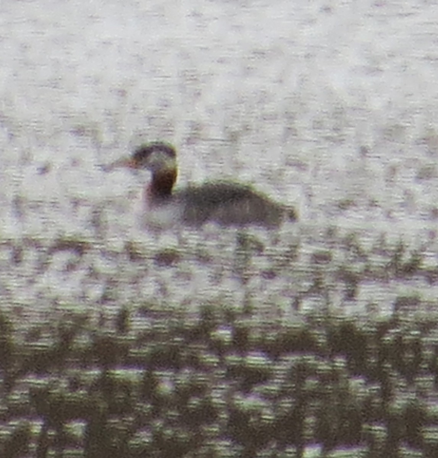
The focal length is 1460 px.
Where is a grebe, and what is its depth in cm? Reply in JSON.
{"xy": [201, 195], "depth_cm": 300.7}
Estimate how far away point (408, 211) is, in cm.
297.4
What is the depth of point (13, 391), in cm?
287.7
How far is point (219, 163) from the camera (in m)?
3.065
